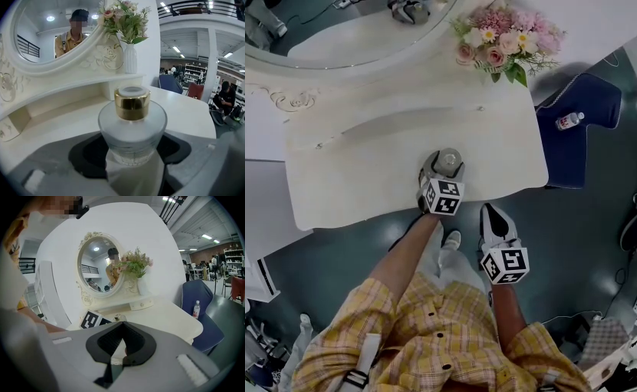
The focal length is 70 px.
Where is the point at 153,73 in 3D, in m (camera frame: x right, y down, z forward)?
(0.315, -0.256, 0.609)

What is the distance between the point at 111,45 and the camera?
0.857ft

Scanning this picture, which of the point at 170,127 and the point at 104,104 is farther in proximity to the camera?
the point at 104,104

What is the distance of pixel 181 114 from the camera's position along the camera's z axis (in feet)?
0.474

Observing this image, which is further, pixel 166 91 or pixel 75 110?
pixel 166 91

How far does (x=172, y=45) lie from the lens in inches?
101.07

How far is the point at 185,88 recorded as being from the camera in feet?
6.974

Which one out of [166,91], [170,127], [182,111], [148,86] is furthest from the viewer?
[148,86]

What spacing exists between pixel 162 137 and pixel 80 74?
0.322 metres

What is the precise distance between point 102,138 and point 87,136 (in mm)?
21

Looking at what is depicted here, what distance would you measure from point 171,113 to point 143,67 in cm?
43.7

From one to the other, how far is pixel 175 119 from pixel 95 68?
1.116ft

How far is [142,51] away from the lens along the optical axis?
412mm

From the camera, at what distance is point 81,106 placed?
228 millimetres

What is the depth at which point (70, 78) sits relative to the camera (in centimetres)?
22.7

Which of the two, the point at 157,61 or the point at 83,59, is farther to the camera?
the point at 157,61

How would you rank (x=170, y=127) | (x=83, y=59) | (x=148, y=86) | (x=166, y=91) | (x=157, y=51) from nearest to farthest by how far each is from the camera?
1. (x=170, y=127)
2. (x=83, y=59)
3. (x=166, y=91)
4. (x=148, y=86)
5. (x=157, y=51)

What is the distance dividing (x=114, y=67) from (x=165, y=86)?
0.524 meters

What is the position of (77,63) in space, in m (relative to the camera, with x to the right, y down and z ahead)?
(-0.184, -0.133, 0.223)

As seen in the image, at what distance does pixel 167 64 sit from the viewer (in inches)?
157.82

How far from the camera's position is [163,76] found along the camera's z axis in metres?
0.599

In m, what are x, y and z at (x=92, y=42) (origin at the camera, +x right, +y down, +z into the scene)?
(-0.127, -0.226, 0.212)

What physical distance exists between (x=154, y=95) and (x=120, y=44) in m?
0.304
